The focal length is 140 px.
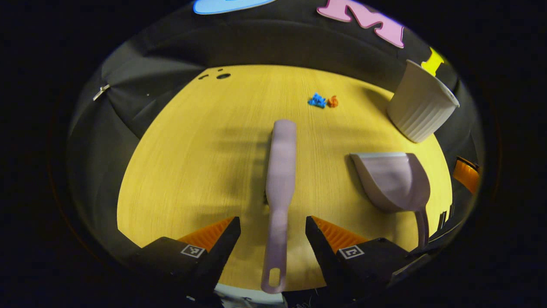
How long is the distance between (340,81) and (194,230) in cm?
65.4

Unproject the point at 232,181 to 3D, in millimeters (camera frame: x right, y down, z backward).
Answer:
(-65, 50, -207)

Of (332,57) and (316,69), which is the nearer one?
(332,57)

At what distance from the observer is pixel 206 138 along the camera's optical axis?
252 millimetres

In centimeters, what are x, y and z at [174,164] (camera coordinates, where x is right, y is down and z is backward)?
(-18.8, 2.2, -21.5)

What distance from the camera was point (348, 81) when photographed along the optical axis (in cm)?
43.7

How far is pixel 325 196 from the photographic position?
7.81 inches

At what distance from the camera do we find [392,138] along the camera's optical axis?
0.28 meters

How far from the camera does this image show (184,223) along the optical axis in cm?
15.8

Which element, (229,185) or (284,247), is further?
(229,185)

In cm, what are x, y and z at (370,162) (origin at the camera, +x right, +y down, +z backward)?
(19.8, 1.9, -23.1)

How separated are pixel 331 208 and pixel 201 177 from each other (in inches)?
8.58

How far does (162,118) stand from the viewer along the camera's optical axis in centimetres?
28.7

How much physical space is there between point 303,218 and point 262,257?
0.09 meters

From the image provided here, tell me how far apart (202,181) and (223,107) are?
206 millimetres

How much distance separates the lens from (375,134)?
281mm

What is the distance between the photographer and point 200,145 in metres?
0.24

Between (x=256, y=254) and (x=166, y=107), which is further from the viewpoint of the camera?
(x=166, y=107)

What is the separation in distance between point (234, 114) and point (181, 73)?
47.7cm

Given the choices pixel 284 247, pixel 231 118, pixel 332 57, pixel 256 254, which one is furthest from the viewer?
pixel 332 57

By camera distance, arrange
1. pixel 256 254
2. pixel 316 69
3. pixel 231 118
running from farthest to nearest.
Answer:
pixel 316 69
pixel 231 118
pixel 256 254

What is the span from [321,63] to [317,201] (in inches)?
22.91

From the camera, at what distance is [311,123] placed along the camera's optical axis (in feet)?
0.93
